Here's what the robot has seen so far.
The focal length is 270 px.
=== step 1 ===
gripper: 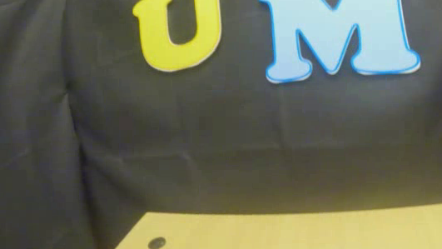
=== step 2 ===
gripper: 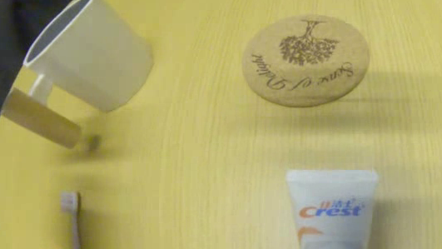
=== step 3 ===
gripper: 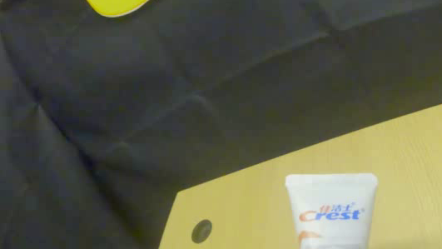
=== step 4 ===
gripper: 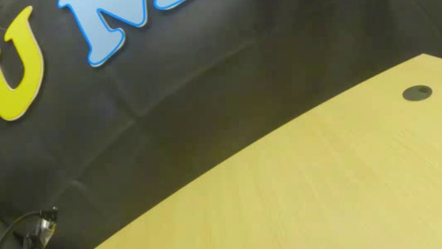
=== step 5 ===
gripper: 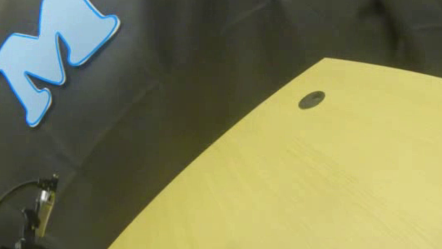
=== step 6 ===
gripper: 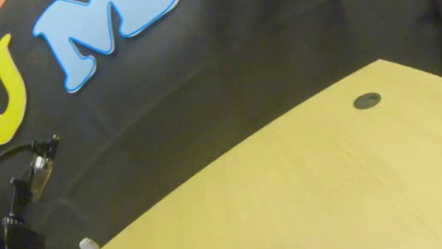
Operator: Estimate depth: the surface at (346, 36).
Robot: The depth is 22.1 inches.
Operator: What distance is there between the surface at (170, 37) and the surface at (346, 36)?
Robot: ~15.8 inches
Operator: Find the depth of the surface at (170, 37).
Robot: Roughly 21.6 inches.
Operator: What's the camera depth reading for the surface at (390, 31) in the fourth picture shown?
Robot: 19.4 inches.
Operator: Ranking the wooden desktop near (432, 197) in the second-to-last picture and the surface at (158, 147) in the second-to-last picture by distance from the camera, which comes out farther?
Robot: Looks like the surface at (158, 147) in the second-to-last picture.
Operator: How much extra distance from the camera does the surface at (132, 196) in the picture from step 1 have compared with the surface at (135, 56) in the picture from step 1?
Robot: Estimated 5.9 inches.
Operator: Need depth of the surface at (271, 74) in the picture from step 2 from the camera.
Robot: Maybe 7.2 inches.
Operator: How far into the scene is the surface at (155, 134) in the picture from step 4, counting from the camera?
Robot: Roughly 23.8 inches from the viewpoint.
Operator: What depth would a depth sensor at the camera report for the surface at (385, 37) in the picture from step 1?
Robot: 18.4 inches, roughly.
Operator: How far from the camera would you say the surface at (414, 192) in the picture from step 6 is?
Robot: 8.8 inches or so.
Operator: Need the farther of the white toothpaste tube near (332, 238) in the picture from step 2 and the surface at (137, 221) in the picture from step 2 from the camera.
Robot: Probably the surface at (137, 221) in the picture from step 2.
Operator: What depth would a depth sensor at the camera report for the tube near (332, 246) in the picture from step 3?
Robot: Its depth is about 3.8 inches.
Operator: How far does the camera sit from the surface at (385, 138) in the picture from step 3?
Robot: 14.6 inches.
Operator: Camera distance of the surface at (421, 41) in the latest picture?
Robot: 20.6 inches.
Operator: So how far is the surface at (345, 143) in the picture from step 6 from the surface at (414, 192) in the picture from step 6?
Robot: Estimated: 6.2 inches.
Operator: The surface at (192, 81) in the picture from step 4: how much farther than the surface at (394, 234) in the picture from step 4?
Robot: By about 14.1 inches.
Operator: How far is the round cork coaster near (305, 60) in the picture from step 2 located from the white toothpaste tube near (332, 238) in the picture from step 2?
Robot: My estimate is 5.4 inches.
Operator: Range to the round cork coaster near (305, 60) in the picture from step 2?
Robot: Close to 7.1 inches.
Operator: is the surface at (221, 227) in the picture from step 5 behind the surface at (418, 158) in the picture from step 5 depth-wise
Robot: Yes.
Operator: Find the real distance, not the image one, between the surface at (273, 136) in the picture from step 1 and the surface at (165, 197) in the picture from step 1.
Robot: My estimate is 17.5 inches.
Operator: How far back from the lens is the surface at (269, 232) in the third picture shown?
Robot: I'd estimate 14.6 inches.
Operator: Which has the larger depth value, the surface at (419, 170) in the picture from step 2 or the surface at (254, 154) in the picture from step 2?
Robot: the surface at (254, 154) in the picture from step 2
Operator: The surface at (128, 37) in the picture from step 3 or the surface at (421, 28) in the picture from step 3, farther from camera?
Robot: That would be the surface at (128, 37) in the picture from step 3.
